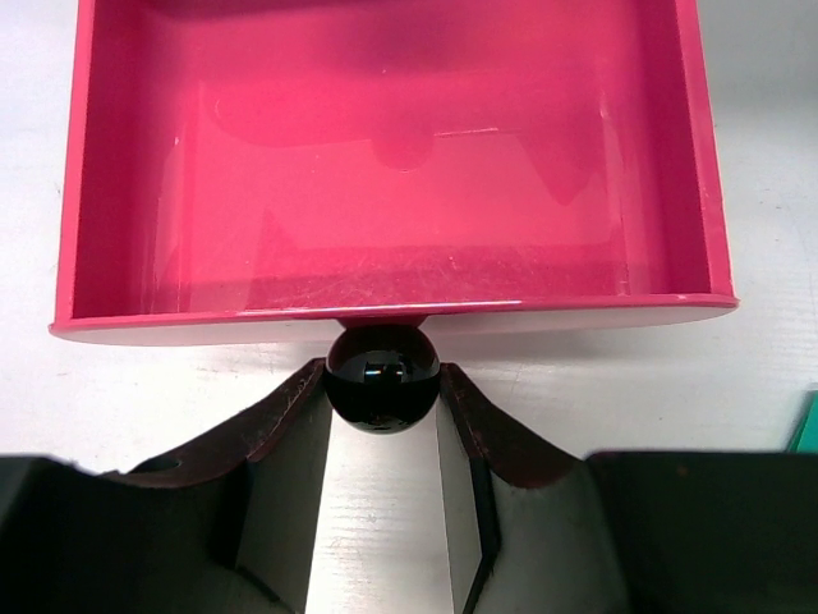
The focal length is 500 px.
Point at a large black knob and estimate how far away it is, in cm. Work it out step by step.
Position in the image: (381, 374)
Endpoints: (381, 325), (381, 431)
Size in pixels = 431 - 325 = 106 px
True size ≈ 2.8 cm
Distance from the camera = focal length · true size / size in pixels = 500 · 2.8 / 106 = 13.2 cm
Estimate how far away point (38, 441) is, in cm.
23.9
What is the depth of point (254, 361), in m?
0.234
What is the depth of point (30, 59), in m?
0.269
